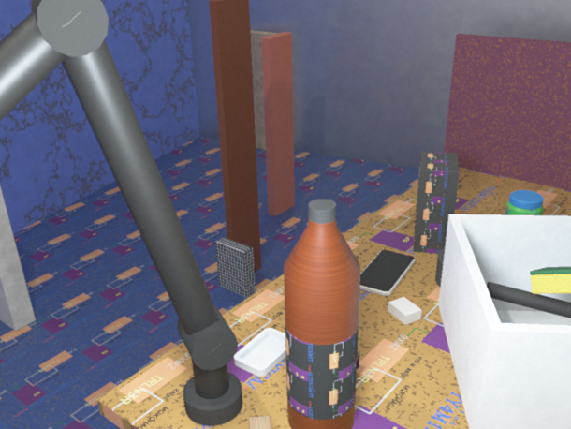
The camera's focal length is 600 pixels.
Which is nearer in depth, the tray at pixel (262, 352) or the box at pixel (434, 199)?
A. the tray
B. the box
A.
Would you say point (423, 275) or point (299, 362) is farther from the camera?
A. point (299, 362)
B. point (423, 275)
B.
Depth estimate for point (22, 52), please.
A. 51.7 centimetres
B. 90.8 centimetres
A.
I'd like the distance from the camera to point (1, 109).
A. 26.6 centimetres
B. 102.1 centimetres
C. 52.1 centimetres
D. 200.1 centimetres
C.
